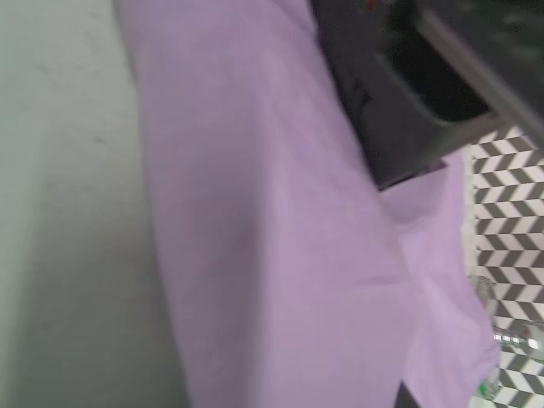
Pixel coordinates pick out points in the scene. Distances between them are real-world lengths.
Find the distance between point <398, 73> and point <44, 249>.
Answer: Roughly 85 millimetres.
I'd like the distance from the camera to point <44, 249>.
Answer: Roughly 64 millimetres.
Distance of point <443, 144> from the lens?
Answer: Roughly 71 millimetres.
